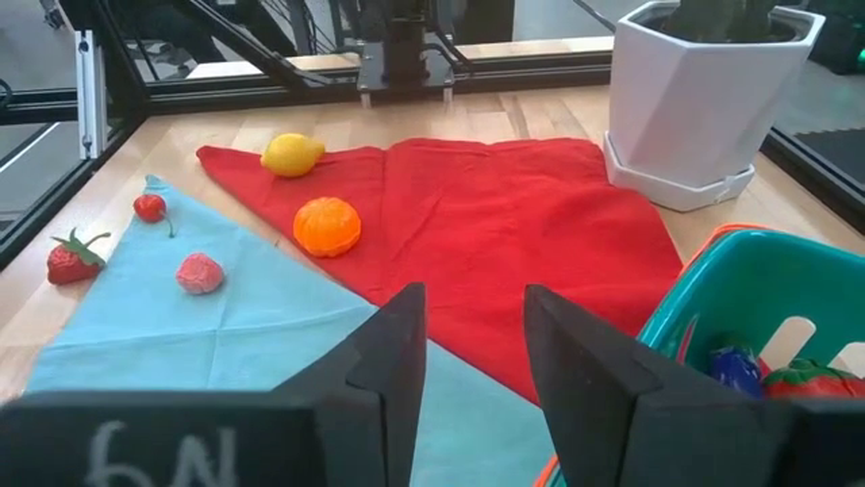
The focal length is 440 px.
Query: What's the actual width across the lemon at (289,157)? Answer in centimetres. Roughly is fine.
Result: 5
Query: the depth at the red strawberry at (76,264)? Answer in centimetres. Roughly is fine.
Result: 34
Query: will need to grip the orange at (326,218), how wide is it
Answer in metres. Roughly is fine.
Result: 0.05
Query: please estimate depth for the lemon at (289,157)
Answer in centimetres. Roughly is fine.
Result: 43
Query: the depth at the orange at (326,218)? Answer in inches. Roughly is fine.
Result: 14
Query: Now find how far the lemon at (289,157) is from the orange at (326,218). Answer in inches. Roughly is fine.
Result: 5
